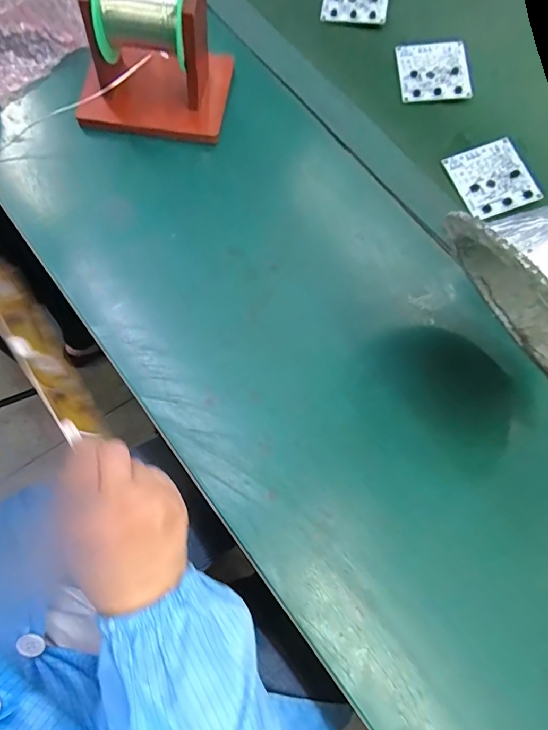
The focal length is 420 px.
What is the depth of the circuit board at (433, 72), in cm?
42.9
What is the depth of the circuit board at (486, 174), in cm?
39.6
